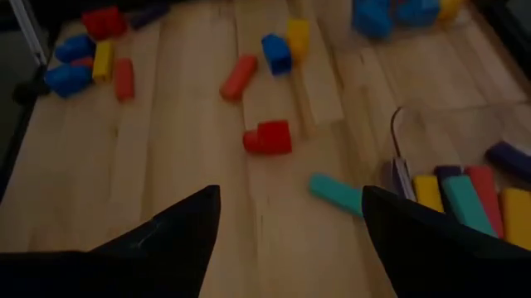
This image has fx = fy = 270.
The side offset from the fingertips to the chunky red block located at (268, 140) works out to 1.0 centimeters left.
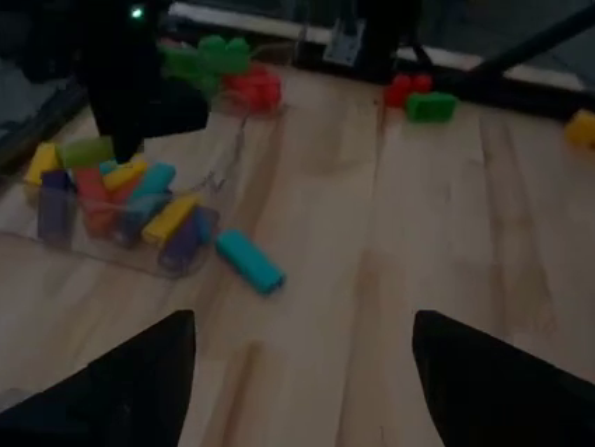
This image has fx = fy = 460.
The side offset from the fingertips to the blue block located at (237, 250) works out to 4.2 centimeters left.
